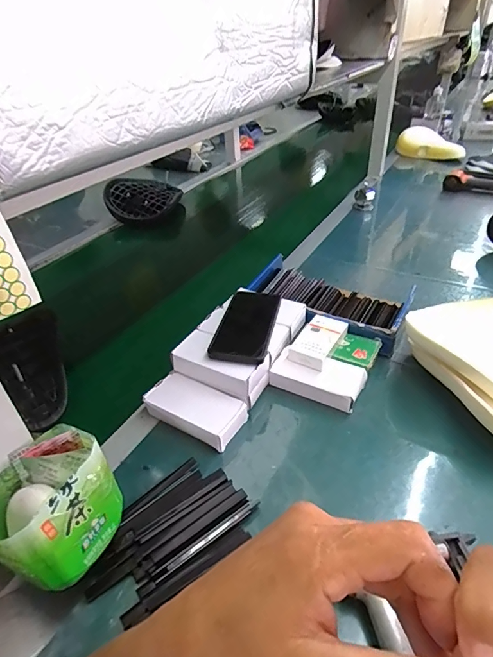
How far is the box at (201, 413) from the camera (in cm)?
53.8
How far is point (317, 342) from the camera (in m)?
0.598
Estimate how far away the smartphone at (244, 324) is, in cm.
59.8
